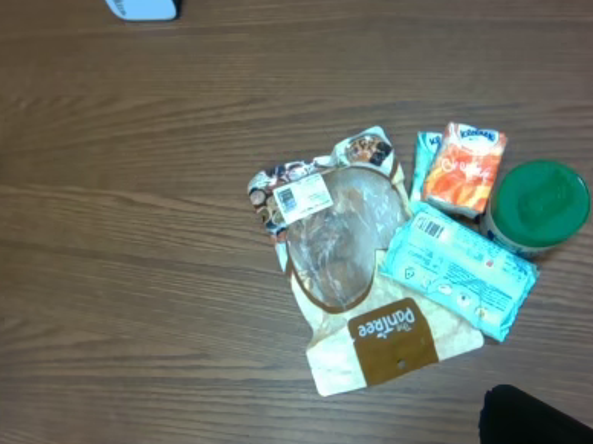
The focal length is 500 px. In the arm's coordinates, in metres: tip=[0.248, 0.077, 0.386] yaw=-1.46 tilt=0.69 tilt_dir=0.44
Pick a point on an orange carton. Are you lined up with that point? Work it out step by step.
Orange carton: at (460, 177)
Where the gripper would land if lowered vertically: (350, 353)
Error right in the image: about 0.100 m
Error up in the image: about 0.151 m
Image right, in the arm's axes = (cos(yaw), sin(yaw)) = (cos(-1.46), sin(-1.46)) = (0.111, -0.994)
Image up, in the arm's axes = (-sin(yaw), cos(yaw)) = (0.994, 0.111)
Move = error right * image right + error up * image up = 0.100 * (0.111, -0.994) + 0.151 * (0.994, 0.111) = (0.161, -0.083) m
Target = tip + move = (0.248, 0.077) + (0.161, -0.083) = (0.409, -0.006) m
Length of the move = sqrt(0.161^2 + (-0.083)^2) = 0.181 m
Lined up (within 0.02 m)? 0.181 >= 0.02, so no
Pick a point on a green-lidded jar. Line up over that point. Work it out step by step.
Green-lidded jar: at (540, 208)
Where the gripper would land if lowered vertically: (350, 353)
Error right in the image: about 0.150 m
Error up in the image: about 0.112 m
Image right, in the arm's axes = (cos(yaw), sin(yaw)) = (cos(-1.46), sin(-1.46)) = (0.111, -0.994)
Image up, in the arm's axes = (-sin(yaw), cos(yaw)) = (0.994, 0.111)
Move = error right * image right + error up * image up = 0.150 * (0.111, -0.994) + 0.112 * (0.994, 0.111) = (0.128, -0.137) m
Target = tip + move = (0.248, 0.077) + (0.128, -0.137) = (0.376, -0.060) m
Length of the move = sqrt(0.128^2 + (-0.137)^2) = 0.187 m
Already lined up (within 0.02 m)? 0.187 >= 0.02, so no
